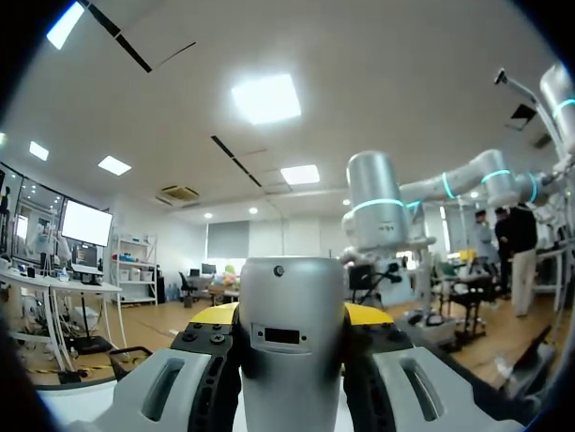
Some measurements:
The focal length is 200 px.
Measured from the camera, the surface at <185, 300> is 4.101 meters away.
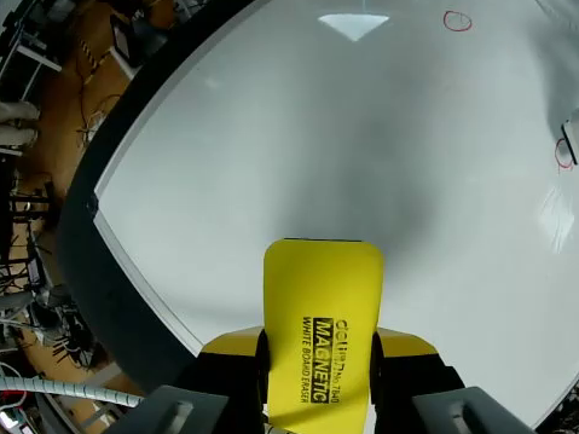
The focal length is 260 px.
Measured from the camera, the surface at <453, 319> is 0.149 meters away.
